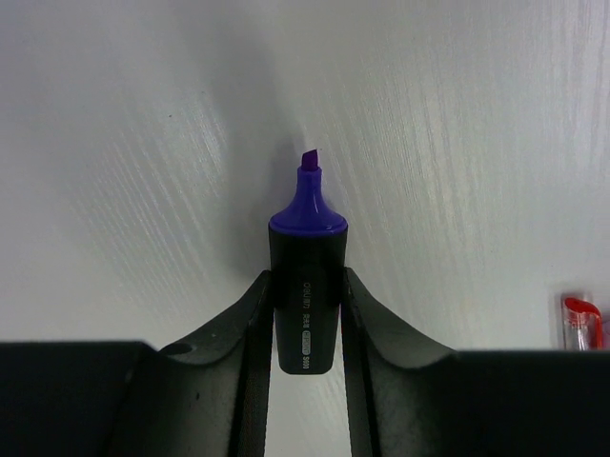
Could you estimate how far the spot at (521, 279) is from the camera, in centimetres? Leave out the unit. 15.6
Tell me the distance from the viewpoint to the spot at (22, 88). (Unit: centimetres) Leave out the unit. 11.3
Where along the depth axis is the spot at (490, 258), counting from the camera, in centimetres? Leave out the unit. 15.1
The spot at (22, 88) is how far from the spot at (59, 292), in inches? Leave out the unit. 3.1
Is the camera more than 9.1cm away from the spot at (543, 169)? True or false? true
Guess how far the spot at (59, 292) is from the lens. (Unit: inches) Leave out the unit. 5.9
